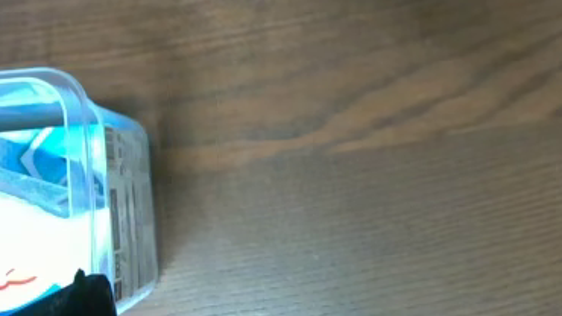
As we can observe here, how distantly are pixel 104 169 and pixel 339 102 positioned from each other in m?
0.139

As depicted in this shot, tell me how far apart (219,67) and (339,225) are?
0.126m

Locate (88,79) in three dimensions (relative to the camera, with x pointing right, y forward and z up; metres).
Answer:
(-0.121, 0.335, 0.051)

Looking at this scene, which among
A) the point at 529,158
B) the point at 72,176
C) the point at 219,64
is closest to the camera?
the point at 72,176

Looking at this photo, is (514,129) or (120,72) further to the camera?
(120,72)

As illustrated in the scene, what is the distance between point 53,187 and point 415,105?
20.9 cm

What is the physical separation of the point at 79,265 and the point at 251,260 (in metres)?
0.097

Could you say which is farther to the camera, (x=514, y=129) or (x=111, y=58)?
(x=111, y=58)

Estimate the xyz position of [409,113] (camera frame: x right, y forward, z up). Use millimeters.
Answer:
(81, 301, 28)

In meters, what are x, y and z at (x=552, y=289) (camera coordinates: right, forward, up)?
(0.165, 0.283, -0.081)

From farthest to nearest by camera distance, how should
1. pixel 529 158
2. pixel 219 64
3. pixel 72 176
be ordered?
pixel 219 64, pixel 529 158, pixel 72 176

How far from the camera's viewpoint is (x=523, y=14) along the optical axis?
0.956 ft

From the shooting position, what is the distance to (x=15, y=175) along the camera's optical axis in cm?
28.6

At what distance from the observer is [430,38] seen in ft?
0.986

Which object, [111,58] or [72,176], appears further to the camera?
[111,58]

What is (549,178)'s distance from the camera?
285 millimetres

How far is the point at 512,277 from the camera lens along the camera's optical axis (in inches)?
11.29

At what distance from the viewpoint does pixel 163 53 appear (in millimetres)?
328

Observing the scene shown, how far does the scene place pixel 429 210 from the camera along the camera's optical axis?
0.297m

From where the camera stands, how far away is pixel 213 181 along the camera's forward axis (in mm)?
319

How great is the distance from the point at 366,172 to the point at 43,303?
236 millimetres

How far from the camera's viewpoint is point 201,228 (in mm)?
319

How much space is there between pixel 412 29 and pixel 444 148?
0.078 metres
